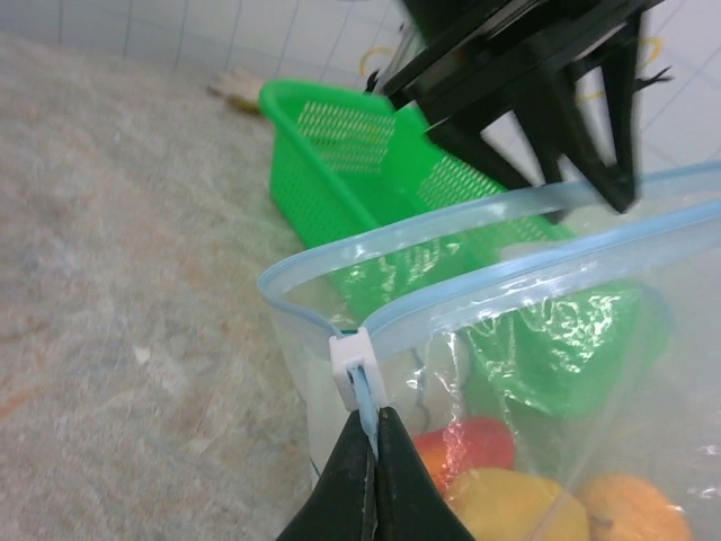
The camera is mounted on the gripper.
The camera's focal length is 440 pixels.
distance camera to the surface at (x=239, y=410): 265 millimetres
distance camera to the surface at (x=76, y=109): 409 millimetres
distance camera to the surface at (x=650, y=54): 548 millimetres
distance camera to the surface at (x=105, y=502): 203 millimetres
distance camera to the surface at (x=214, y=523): 216 millimetres
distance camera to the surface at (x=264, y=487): 239 millimetres
